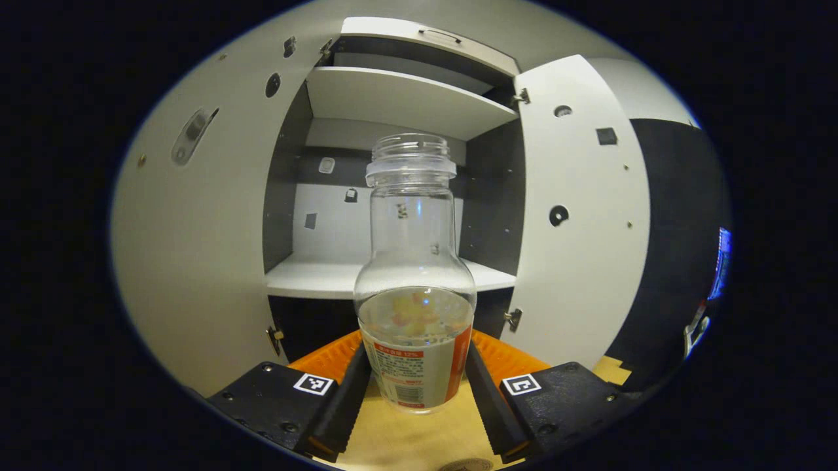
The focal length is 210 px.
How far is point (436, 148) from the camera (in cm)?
8.5
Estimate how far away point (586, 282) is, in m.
0.23
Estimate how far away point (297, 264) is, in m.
0.38
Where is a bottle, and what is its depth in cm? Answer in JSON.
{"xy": [414, 283], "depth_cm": 8.7}
